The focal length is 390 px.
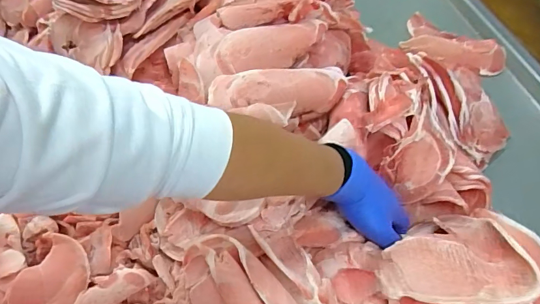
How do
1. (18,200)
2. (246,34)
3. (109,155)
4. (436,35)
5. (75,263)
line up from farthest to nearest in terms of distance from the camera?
(436,35)
(246,34)
(75,263)
(109,155)
(18,200)

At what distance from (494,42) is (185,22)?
1.920 ft

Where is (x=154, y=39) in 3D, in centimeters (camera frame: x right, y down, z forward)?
(-20.8, -20.0, 69.6)

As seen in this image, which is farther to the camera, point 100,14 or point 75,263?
point 100,14

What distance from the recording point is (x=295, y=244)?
18.27 inches

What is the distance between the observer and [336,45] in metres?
0.702

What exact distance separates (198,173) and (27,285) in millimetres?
324

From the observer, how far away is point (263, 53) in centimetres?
62.1

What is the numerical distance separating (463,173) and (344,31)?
32.1cm

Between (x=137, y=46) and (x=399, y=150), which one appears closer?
(x=399, y=150)

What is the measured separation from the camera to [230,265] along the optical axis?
424mm

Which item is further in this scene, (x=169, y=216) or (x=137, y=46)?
(x=137, y=46)

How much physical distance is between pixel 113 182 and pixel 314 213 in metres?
0.330

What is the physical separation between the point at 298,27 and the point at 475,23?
45.9 cm

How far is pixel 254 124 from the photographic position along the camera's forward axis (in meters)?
0.381

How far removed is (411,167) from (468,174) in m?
0.074

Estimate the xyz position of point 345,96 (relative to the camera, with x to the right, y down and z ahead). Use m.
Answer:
(0.113, -0.084, 0.633)

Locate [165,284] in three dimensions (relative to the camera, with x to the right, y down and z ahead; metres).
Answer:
(-0.140, 0.176, 0.496)

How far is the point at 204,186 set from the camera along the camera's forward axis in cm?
35.3

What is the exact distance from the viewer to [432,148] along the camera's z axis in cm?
58.0

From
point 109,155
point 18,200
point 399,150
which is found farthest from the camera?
point 399,150

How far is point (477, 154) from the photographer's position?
674 millimetres

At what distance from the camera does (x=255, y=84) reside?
23.37 inches
